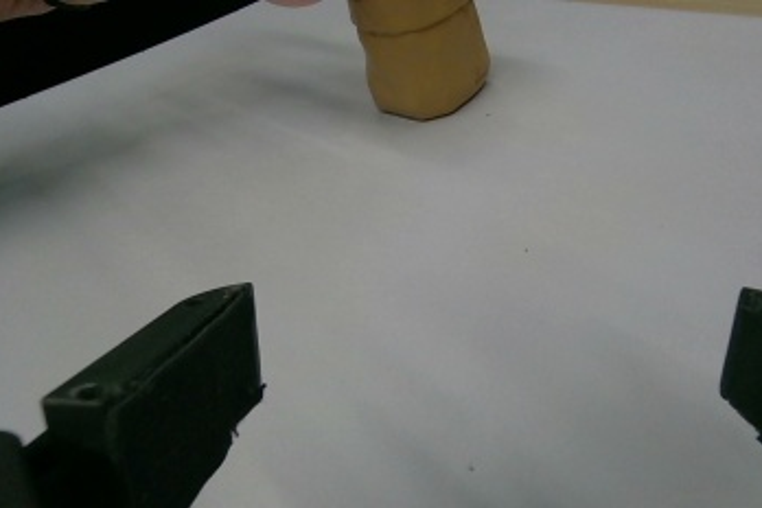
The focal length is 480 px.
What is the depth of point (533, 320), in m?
0.187
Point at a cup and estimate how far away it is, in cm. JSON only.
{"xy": [421, 55], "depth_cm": 27.9}
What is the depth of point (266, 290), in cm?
22.6
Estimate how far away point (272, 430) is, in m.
0.173
